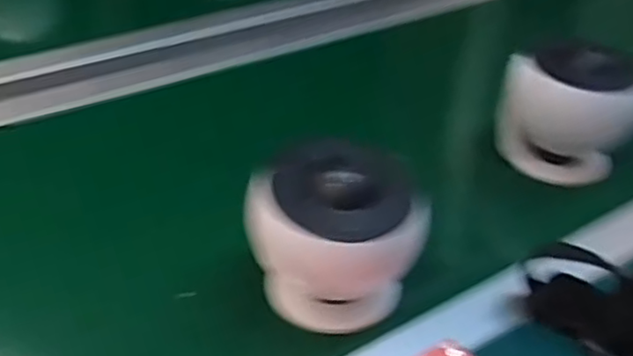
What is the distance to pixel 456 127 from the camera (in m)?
1.22

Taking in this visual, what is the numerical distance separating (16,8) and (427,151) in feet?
2.40

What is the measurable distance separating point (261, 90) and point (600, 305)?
1.05 m

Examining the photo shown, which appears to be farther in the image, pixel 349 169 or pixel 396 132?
pixel 396 132

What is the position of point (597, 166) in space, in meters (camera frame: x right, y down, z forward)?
(0.264, -0.011, 0.637)

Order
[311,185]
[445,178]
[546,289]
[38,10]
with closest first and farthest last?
[311,185]
[546,289]
[38,10]
[445,178]

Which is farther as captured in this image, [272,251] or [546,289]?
[546,289]

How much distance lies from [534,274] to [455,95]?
2.352 feet

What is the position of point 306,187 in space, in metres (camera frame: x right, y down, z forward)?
(-0.006, 0.007, 0.448)

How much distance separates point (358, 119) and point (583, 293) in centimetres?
90.2

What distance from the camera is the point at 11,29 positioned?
1111 mm

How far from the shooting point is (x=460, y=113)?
1201mm

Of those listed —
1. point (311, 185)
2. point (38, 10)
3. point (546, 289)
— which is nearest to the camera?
point (311, 185)

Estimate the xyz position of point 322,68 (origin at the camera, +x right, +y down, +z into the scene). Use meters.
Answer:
(0.013, -0.217, 1.382)

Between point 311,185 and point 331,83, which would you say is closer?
point 311,185

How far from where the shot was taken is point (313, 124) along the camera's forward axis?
1429 millimetres

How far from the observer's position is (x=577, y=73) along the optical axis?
2.066 ft

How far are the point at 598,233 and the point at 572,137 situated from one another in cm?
77.0

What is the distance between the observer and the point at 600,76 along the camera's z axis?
2.034 feet

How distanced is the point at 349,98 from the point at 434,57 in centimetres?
22.3

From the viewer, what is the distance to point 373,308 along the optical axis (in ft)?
1.61

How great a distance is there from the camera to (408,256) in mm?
471

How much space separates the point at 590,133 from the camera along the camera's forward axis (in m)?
0.58
